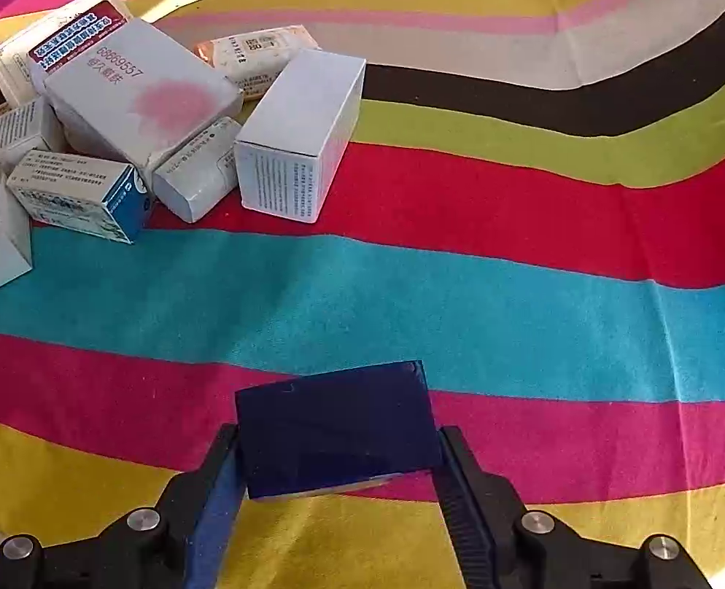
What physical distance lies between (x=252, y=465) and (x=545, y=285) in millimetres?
161

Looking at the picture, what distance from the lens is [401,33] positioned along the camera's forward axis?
0.304 metres

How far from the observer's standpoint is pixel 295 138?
176 mm

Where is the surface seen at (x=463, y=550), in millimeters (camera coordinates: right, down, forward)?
(23, 57, 86)

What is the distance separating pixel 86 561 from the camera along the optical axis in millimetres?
62

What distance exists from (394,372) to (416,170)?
14.9cm

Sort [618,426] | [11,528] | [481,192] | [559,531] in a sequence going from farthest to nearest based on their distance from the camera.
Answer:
1. [481,192]
2. [618,426]
3. [11,528]
4. [559,531]

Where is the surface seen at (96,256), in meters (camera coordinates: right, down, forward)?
(-0.128, -0.020, 0.189)

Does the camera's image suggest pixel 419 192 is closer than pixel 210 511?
No

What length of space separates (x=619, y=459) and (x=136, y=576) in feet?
0.632

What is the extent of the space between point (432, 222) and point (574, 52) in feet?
0.703

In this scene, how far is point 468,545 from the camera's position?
83mm

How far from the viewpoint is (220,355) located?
0.570 feet

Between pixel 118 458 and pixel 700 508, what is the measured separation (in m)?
0.268

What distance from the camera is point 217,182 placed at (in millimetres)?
189

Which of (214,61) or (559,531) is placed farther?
(214,61)

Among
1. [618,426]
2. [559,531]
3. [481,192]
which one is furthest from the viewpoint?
[481,192]

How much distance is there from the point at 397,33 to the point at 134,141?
0.223 meters

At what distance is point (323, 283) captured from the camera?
19.6cm

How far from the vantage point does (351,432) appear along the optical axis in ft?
0.352

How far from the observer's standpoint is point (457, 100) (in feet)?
0.874

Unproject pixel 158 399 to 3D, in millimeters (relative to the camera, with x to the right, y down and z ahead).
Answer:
(-80, 41, 161)

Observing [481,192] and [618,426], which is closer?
[618,426]
